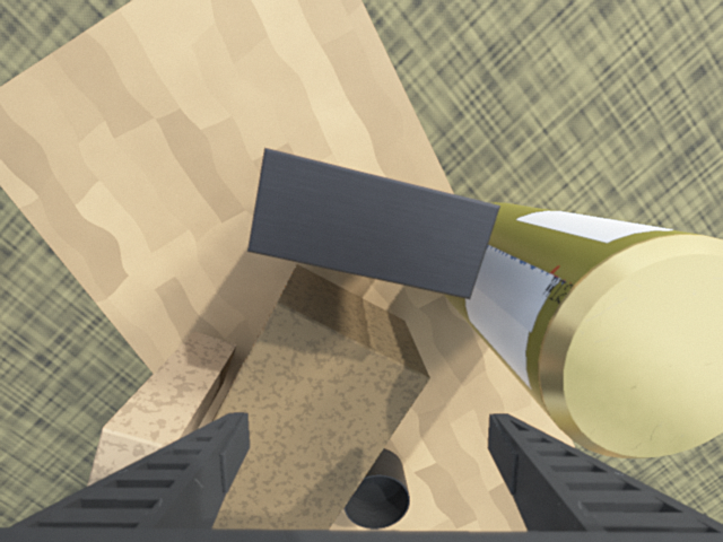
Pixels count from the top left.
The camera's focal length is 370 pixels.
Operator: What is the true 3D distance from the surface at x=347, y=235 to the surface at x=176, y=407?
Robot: About 0.115 metres.
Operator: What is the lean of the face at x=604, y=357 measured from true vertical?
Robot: About 90 degrees.
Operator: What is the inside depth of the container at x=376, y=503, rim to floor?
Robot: About 0.019 metres.
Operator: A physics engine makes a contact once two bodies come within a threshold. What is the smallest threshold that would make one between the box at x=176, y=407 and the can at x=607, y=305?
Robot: About 0.123 metres.
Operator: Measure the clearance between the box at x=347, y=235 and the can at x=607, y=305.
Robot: About 0.018 metres.
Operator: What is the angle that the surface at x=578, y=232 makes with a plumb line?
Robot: About 0 degrees.
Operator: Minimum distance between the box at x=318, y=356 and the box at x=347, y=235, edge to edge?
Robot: About 0.028 metres.
